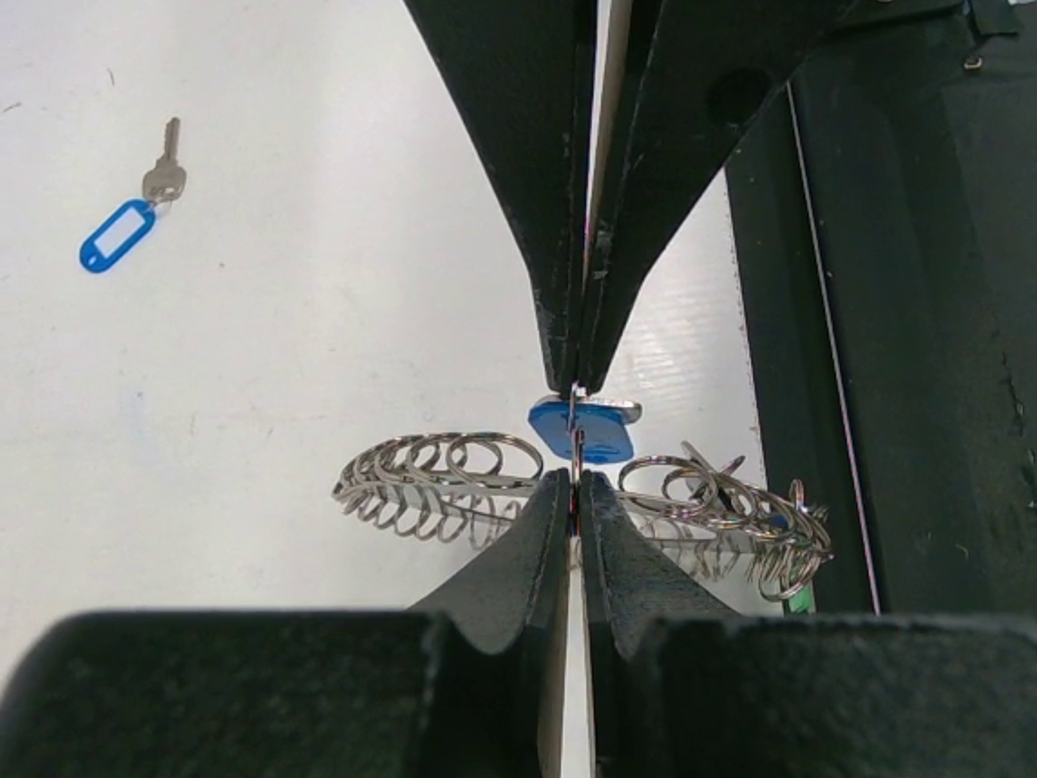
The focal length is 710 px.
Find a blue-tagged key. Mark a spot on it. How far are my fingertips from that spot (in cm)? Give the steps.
Where the fingertips would meet: at (575, 487), depth ≈ 14.9 cm
Blue-tagged key: at (134, 218), depth ≈ 38.4 cm
Ahead = object depth - fingertip depth = 38.4 - 14.9 = 23.5 cm
Right of the fingertips ≈ -24.3 cm
Down from the fingertips ≈ -12.0 cm
Straight-line distance = √(ahead² + right² + down²) = √(23.5² + (-24.3)² + (-12.0)²) = 35.9 cm
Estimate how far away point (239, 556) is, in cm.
32.1
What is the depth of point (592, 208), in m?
0.112
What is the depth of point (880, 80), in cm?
32.2
